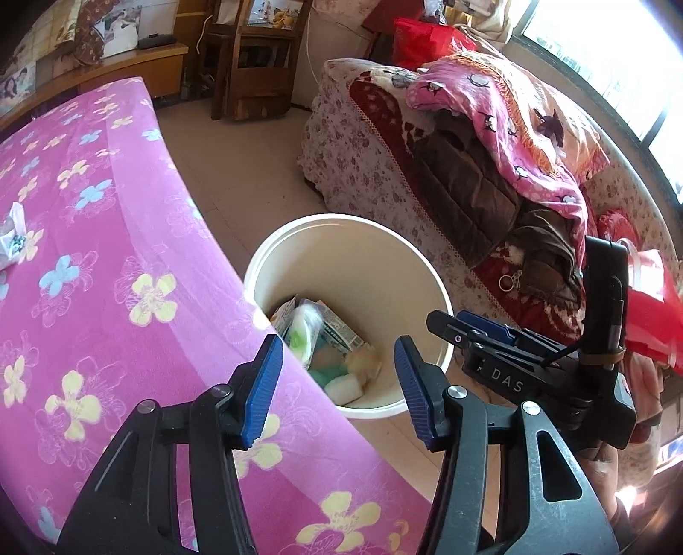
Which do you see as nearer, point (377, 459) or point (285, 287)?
point (377, 459)

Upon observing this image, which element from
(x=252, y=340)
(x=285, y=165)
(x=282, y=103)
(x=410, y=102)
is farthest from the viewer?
(x=282, y=103)

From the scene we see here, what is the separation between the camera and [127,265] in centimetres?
14.0

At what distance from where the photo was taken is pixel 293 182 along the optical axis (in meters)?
0.927

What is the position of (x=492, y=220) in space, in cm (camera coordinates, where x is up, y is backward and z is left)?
(11.4, -44.0, -29.9)

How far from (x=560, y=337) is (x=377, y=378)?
404mm

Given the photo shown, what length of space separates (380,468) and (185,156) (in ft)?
3.698

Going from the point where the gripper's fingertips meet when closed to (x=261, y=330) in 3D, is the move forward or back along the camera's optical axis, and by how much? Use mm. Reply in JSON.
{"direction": "forward", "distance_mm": 24}

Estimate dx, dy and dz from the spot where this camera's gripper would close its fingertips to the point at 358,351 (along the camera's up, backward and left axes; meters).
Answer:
(-0.101, -0.353, -0.038)

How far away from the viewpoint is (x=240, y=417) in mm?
69

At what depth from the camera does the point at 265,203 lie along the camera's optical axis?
828 mm

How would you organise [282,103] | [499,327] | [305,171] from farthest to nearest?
[282,103] → [305,171] → [499,327]

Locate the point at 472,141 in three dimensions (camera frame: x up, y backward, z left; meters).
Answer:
(0.279, -0.432, -0.273)

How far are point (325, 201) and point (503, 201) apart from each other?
1.924 feet

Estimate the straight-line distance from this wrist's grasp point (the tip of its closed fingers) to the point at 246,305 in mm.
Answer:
68

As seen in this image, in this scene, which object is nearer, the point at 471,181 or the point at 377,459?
the point at 377,459

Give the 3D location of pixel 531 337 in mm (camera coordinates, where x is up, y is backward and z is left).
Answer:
(-49, -173, -162)

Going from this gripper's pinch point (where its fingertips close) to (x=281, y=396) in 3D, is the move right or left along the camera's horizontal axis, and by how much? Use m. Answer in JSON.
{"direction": "left", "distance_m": 0.032}

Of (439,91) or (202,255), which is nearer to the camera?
(202,255)

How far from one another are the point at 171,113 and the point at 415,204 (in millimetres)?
1341

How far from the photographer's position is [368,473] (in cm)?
12.4

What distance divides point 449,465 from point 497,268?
0.514 m

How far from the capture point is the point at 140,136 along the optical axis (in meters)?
0.214

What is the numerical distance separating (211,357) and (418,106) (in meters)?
0.558

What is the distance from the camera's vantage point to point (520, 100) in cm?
39.8

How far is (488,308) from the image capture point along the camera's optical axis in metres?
0.524

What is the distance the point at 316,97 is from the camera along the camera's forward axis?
0.678 meters
